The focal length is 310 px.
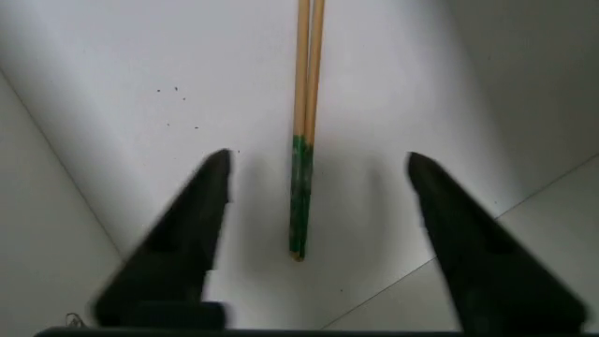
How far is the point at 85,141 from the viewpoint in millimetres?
182

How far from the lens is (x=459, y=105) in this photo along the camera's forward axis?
0.219 m

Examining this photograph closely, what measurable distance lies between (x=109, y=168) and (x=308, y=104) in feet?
0.421

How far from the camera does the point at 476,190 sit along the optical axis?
0.723 feet

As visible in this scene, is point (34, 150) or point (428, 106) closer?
point (34, 150)

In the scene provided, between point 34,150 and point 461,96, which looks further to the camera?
point 461,96

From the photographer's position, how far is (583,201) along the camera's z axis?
0.204m

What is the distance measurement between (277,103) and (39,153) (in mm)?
136

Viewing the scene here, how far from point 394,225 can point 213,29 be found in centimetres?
18.0

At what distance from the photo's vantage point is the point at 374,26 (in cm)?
20.9

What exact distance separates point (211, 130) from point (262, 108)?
3.6 cm

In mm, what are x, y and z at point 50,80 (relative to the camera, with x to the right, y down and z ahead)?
(-144, -51, 177)

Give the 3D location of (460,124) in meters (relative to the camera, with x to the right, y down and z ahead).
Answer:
(0.117, -0.031, 0.220)

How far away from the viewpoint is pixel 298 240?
198 millimetres

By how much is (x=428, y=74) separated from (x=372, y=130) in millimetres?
55

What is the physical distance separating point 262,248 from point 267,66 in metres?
0.120

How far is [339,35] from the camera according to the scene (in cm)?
20.8

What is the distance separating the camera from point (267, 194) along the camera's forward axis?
203 mm

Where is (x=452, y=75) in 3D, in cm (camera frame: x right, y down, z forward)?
(10.9, -6.5, 21.5)

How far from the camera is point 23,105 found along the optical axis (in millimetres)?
172
